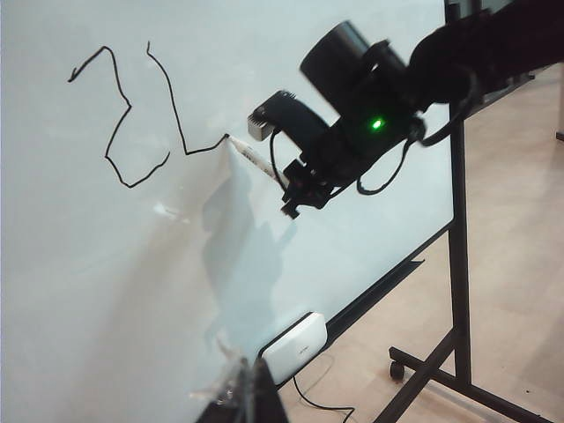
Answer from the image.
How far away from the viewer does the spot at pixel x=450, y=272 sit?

Somewhere near 42 in.

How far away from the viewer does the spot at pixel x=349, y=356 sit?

Somewhere near 61 in.

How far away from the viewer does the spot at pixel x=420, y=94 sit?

Somewhere near 13 in.

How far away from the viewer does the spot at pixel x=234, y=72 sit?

Somewhere near 20 in.

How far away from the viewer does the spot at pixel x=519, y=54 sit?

Somewhere near 11 in.

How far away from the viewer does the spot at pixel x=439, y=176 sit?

Somewhere near 35 in.

